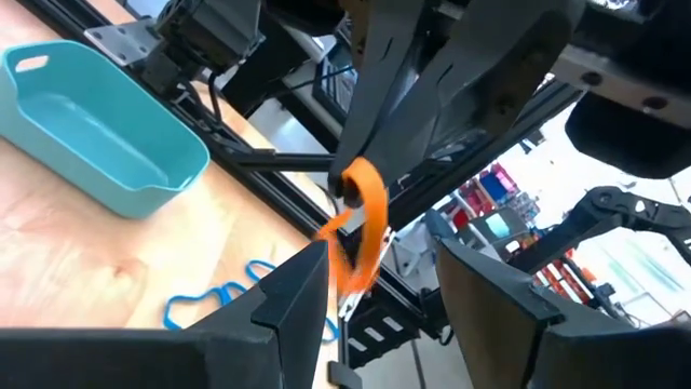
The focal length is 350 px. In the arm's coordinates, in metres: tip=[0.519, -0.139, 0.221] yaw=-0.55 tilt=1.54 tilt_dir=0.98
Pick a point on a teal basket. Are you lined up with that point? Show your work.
Teal basket: pixel (84, 120)
Going straight down, the gripper lands: below the picture
Offset right in the picture ~ -0.176 m
Offset up in the picture ~ 0.244 m
Picture right, in the arm's axes = (cos(yaw), sin(yaw)) = (cos(-0.55), sin(-0.55)) = (0.853, -0.523)
Picture up, in the arm's axes = (-sin(yaw), cos(yaw)) = (0.523, 0.853)
Move = offset right * picture right + offset up * picture up = -0.176 * (0.853, -0.523) + 0.244 * (0.523, 0.853) = (-0.023, 0.300) m
New position = tip + move = (0.519, -0.139) + (-0.023, 0.300) = (0.496, 0.161) m
Distance to move = sqrt((-0.023)**2 + 0.300**2) = 0.301 m
Lined up (within 0.02 m)? 0.301 >= 0.02, so no
